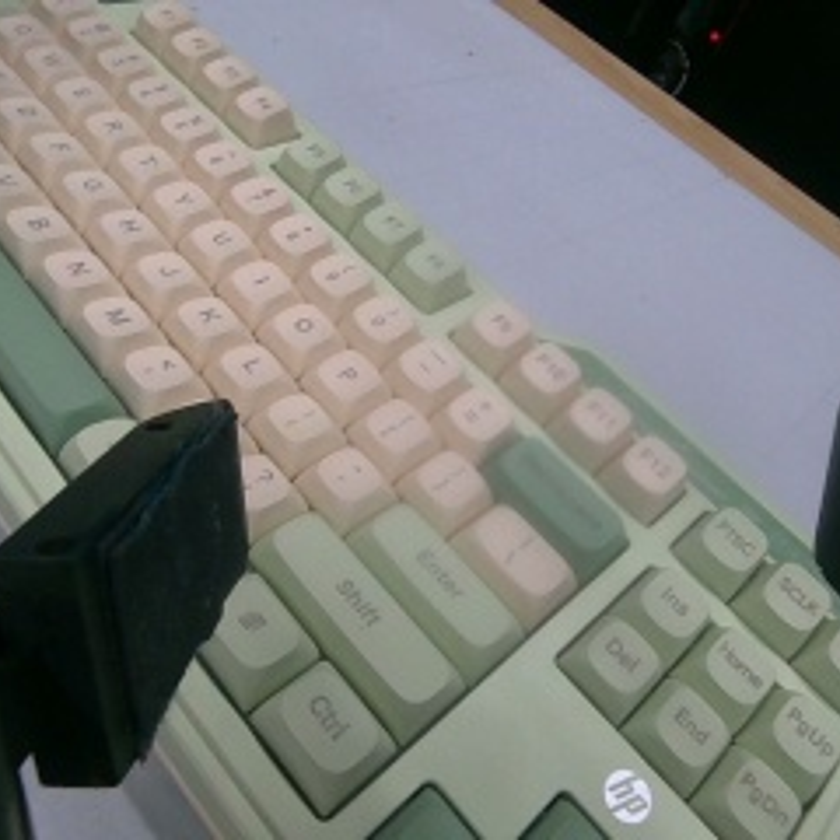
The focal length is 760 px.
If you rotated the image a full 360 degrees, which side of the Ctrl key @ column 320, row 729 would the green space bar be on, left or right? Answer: left
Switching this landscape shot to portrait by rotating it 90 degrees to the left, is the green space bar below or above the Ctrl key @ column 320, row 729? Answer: below
